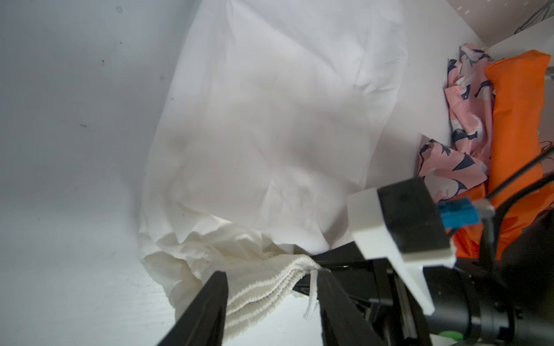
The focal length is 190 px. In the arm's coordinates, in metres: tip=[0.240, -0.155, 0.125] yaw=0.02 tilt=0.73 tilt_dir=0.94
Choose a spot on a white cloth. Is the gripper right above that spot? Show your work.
White cloth: at (281, 97)
Where the gripper would land: (220, 233)
Offset right in the picture ≈ 0.064 m
Offset up in the picture ≈ 0.139 m
Picture right, in the arm's axes = (cos(yaw), sin(yaw)) = (cos(0.02), sin(0.02)) = (1.000, 0.020)
Picture up, in the arm's axes = (-sin(yaw), cos(yaw)) = (-0.020, 1.000)
Move = offset right * picture right + offset up * picture up = 0.064 * (1.000, 0.020) + 0.139 * (-0.020, 1.000) = (0.061, 0.140) m
Target = tip + move = (0.240, -0.155) + (0.061, 0.140) = (0.301, -0.015) m
Length of the move = sqrt(0.061^2 + 0.140^2) = 0.153 m
Lined up (within 0.02 m)? 0.153 >= 0.02, so no
